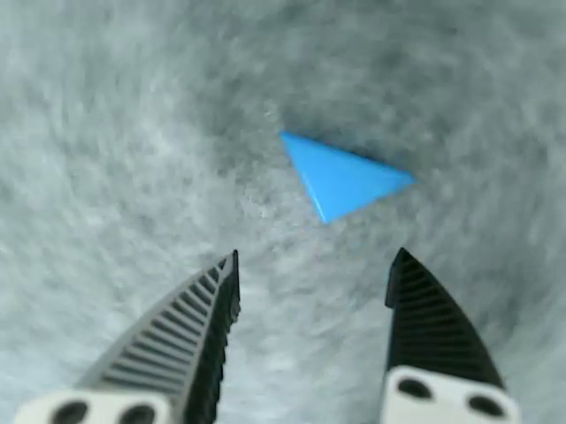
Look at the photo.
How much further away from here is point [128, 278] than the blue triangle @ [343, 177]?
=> 2.2 centimeters
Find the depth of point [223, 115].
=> 13.1 centimeters
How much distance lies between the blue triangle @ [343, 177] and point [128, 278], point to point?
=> 9.1 centimeters
